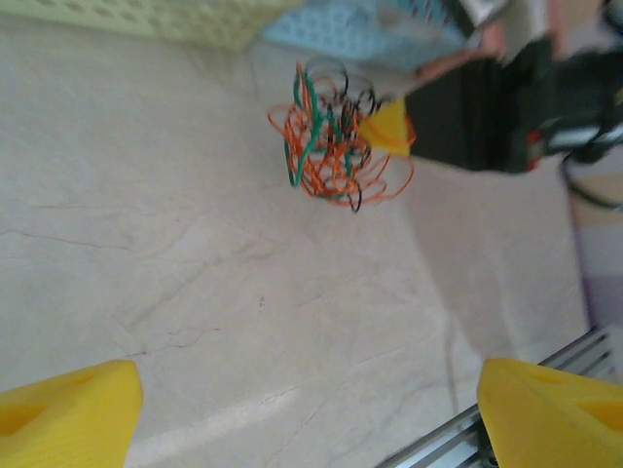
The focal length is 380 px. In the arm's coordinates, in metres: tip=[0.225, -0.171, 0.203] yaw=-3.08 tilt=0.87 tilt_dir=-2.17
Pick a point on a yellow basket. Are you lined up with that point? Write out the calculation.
Yellow basket: at (219, 23)
Spot straight below the gripper: (134, 336)
Error right in the image ≈ 0.029 m
Error up in the image ≈ 0.208 m
Image right, in the arm's axes = (cos(yaw), sin(yaw)) = (cos(-3.08), sin(-3.08)) = (-0.998, -0.062)
Image up, in the arm's axes = (-sin(yaw), cos(yaw)) = (0.062, -0.998)
Move = error right · image right + error up · image up = 0.029 · (-0.998, -0.062) + 0.208 · (0.062, -0.998) = (-0.016, -0.209) m
New position = tip + move = (0.225, -0.171) + (-0.016, -0.209) = (0.209, -0.380) m
Length of the move = √((-0.016)² + (-0.209)²) = 0.210 m
Lined up (within 0.02 m)? 0.210 ≥ 0.02, so no
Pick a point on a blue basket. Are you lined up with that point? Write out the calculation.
Blue basket: at (336, 28)
Spot straight below the gripper: (134, 336)
Error right in the image ≈ 0.122 m
Error up in the image ≈ 0.239 m
Image right, in the arm's axes = (cos(yaw), sin(yaw)) = (cos(-3.08), sin(-3.08)) = (-0.998, -0.062)
Image up, in the arm's axes = (-sin(yaw), cos(yaw)) = (0.062, -0.998)
Move = error right · image right + error up · image up = 0.122 · (-0.998, -0.062) + 0.239 · (0.062, -0.998) = (-0.107, -0.246) m
New position = tip + move = (0.225, -0.171) + (-0.107, -0.246) = (0.118, -0.417) m
Length of the move = √((-0.107)² + (-0.246)²) = 0.268 m
Lined up (within 0.02 m)? 0.268 ≥ 0.02, so no
